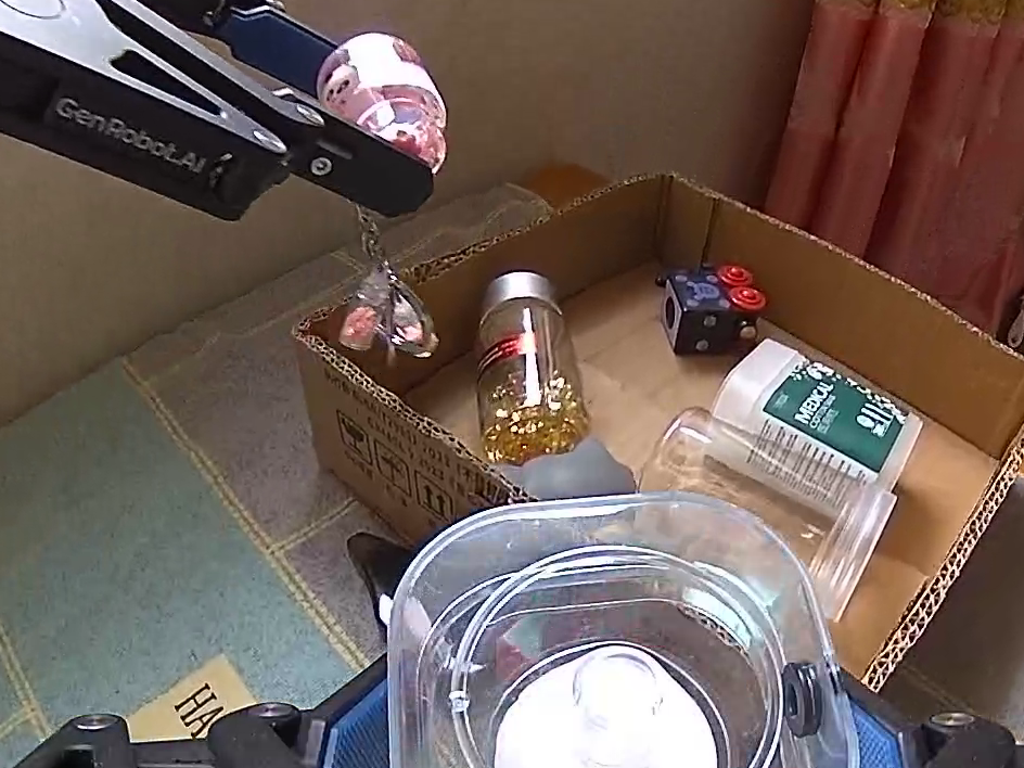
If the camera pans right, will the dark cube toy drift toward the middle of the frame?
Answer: yes
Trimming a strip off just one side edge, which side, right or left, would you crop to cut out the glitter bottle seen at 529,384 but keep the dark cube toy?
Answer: left
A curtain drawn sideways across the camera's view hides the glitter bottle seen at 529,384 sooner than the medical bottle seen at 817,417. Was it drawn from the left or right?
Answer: left
